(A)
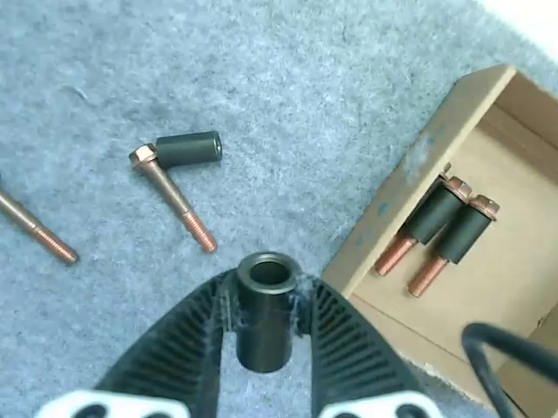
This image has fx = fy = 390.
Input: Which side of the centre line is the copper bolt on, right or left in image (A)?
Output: left
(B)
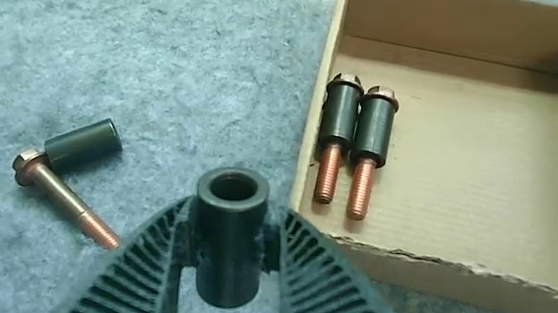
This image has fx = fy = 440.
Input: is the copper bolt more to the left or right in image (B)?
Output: left
